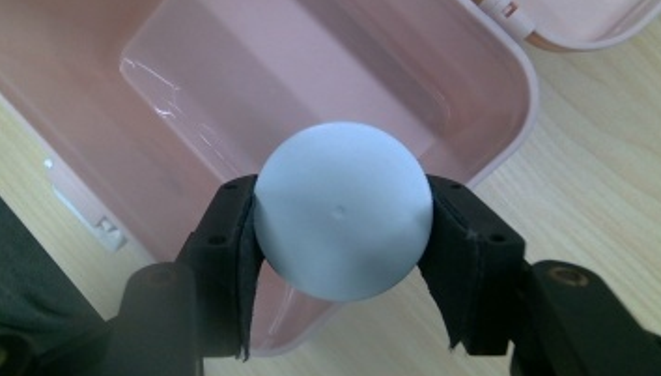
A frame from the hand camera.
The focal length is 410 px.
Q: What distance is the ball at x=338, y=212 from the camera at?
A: 89 millimetres.
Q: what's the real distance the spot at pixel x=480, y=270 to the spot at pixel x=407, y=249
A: 18 millimetres.
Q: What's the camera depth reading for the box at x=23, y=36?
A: 200 millimetres.
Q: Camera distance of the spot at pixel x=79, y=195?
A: 164 millimetres.
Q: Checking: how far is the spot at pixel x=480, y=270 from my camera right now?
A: 75 millimetres.
